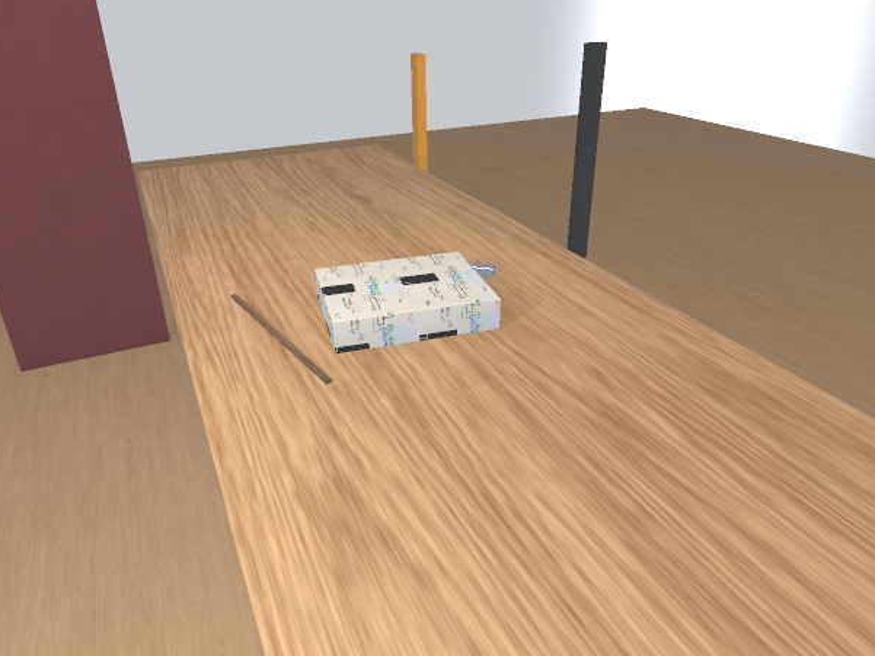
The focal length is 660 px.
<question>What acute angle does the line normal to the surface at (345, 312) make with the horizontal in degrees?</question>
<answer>89°.</answer>
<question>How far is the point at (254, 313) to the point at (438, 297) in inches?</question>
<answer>10.4 inches.</answer>
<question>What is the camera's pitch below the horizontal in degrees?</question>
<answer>28°.</answer>
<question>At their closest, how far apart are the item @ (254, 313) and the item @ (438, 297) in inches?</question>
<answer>1.3 inches.</answer>
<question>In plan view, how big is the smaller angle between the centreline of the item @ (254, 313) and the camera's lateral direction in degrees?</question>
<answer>53°.</answer>
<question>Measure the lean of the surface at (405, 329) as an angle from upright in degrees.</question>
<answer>0°.</answer>
